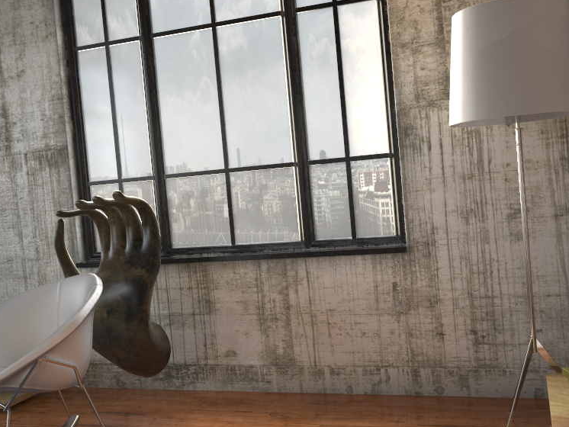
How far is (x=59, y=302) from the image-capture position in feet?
12.8

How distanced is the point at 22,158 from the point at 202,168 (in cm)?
151

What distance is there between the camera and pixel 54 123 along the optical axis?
5165 mm

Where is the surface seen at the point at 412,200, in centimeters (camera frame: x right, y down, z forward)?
(81, -8, 431)

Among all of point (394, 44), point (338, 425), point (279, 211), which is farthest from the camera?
point (279, 211)

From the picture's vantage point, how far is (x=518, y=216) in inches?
162

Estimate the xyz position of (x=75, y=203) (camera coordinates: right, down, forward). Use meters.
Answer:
(-1.34, -0.06, 4.34)

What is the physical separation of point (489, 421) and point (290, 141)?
2.17 metres

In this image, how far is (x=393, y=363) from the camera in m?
4.43

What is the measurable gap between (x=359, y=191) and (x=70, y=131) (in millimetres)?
2293

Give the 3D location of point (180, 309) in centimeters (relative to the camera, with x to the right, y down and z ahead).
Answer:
(-76, 70, 492)

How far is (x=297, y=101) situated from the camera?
15.1 ft

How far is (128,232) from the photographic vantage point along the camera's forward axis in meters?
4.49

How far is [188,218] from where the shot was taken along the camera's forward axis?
16.3ft

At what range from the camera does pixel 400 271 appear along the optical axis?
172 inches

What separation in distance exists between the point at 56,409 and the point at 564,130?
3.83m

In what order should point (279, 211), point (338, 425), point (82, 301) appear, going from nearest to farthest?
point (82, 301), point (338, 425), point (279, 211)

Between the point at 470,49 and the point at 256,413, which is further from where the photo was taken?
the point at 256,413

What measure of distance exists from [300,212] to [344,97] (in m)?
0.83

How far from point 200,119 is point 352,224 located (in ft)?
4.42

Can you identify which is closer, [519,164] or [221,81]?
[519,164]

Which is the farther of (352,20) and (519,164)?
(352,20)

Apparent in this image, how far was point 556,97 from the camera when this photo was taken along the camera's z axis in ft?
10.5
